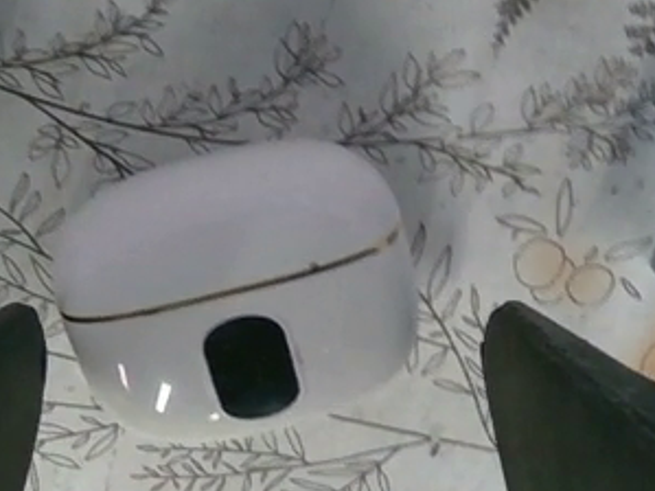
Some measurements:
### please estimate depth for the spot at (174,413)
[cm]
13.1

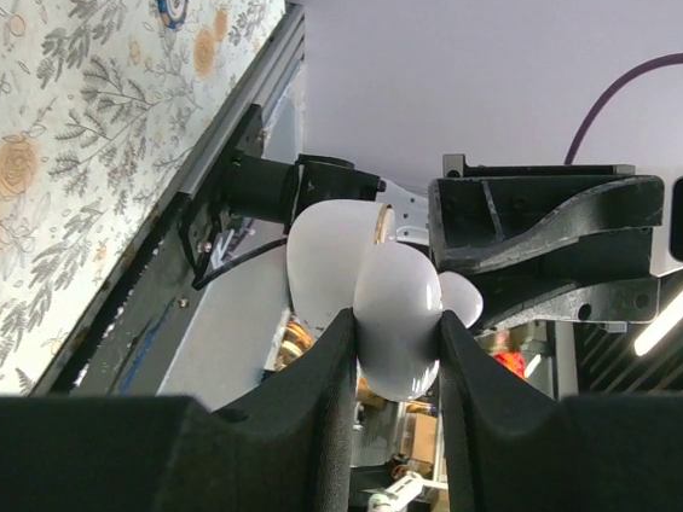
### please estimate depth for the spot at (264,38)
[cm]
58.6

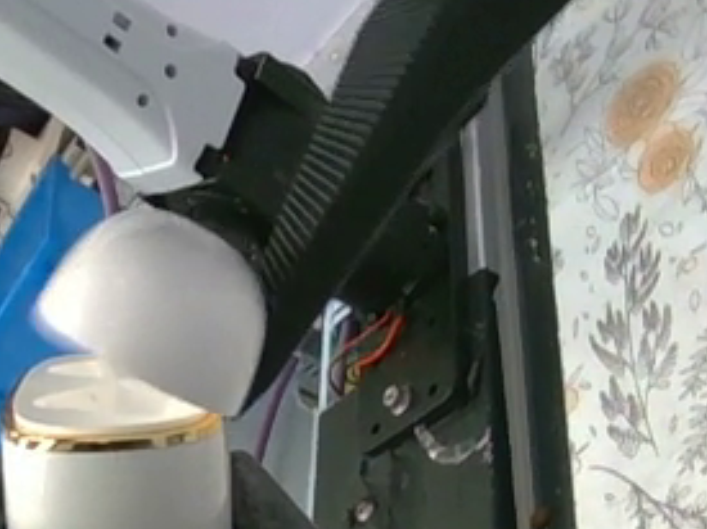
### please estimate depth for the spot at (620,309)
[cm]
45.2

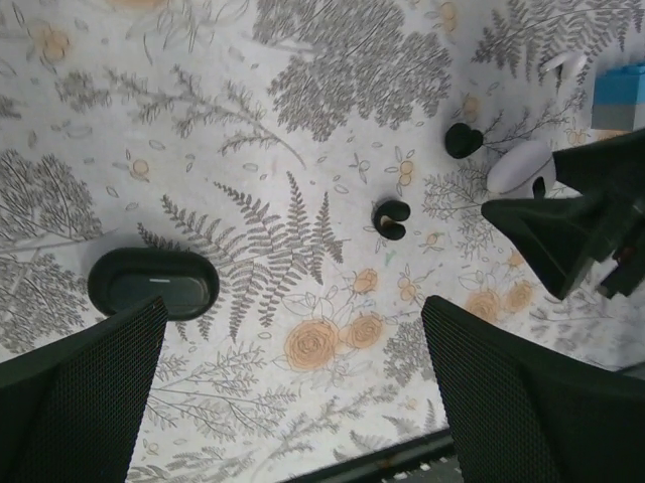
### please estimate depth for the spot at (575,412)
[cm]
6.9

